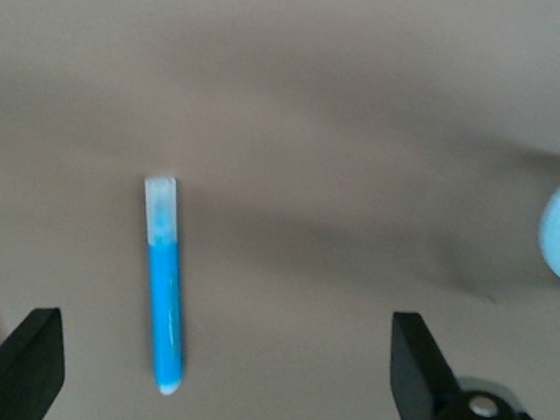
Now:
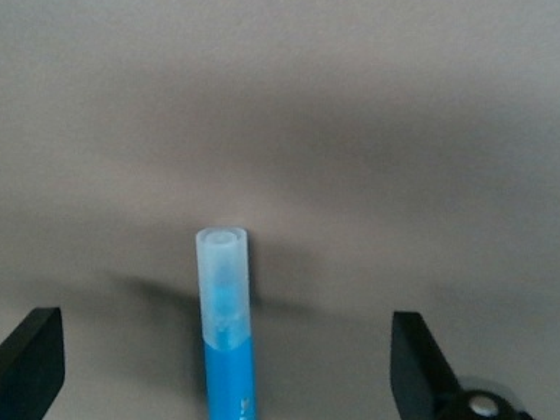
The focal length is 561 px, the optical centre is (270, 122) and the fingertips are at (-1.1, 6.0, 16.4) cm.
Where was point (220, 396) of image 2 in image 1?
[157, 276]
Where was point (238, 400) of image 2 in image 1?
[168, 279]
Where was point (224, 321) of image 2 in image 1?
[160, 231]
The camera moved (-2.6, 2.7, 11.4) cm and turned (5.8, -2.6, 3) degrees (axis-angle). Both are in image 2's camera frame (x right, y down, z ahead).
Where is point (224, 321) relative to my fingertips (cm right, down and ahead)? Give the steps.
Match in image 1: (160, 231)
Lens distortion: small
Corrected for the turn = (160, 231) rotated by (-5.8, 2.6, -3) degrees = (191, 295)
Shift in x = 191 - 224 = -33 px
Pixels from centre = 191 - 270 = -79 px
Depth = (focal length · move right - pixels from centre · move ahead) / shift = (561 · (-2.6) - (-79) · 11.4) / (-33) = (-1458.6 - (-900.6)) / (-33) = -558 / (-33) = 16.9 cm
Right of the camera = (x - centre x) · depth / focal length = (224 - 270) · 16.9 / 561 = -1.4 cm
Down from the camera = (y - centre y) · depth / focal length = (321 - 122) · 16.9 / 561 = 6.0 cm
From the fingertips = (right, down, depth) - fingertips = (-1.4, 6.0, 16.9) - (-1.1, 6.0, 16.4) = (-0.3, 0.0, 0.5) cm
Would closing now pinch that exact spot? maybe
